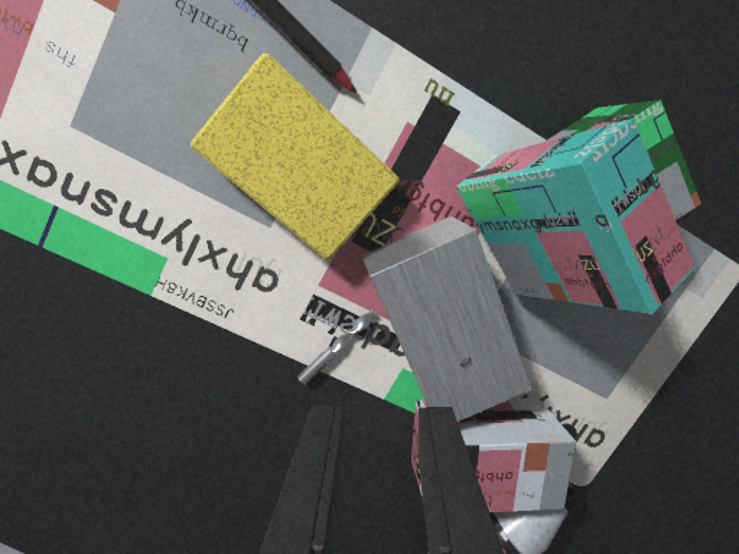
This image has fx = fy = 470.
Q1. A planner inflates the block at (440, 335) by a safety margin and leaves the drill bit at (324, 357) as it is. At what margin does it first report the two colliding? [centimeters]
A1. Approx. 0.7cm

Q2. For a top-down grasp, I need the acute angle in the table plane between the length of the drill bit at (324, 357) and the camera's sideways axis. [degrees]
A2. Approx. 44°

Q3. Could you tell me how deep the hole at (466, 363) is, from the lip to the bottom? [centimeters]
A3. Approx. 0.6cm

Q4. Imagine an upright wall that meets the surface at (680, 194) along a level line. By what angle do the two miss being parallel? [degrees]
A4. Approx. 90°

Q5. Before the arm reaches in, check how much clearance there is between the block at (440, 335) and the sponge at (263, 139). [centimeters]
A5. Approx. 1.9cm

